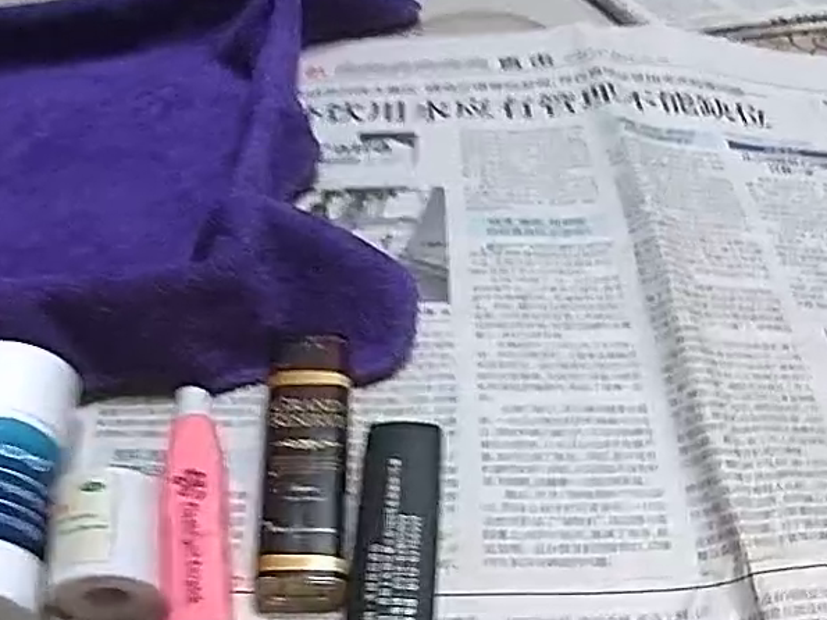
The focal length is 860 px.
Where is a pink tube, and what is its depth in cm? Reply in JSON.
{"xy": [195, 491], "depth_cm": 21.8}
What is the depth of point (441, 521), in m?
0.208
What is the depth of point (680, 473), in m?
0.215
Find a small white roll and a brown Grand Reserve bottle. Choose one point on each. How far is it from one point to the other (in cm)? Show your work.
Small white roll: at (102, 553), depth ≈ 19.2 cm
Brown Grand Reserve bottle: at (303, 446), depth ≈ 22.2 cm
Gap in the image plane ≈ 5.2 cm
Depth gap = 22.2 − 19.2 = 3.0 cm
Straight-line distance = √(gap in the image plane² + depth gap²) = √(5.2² + 3.0²) = 6.0 cm
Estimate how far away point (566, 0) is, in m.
0.386
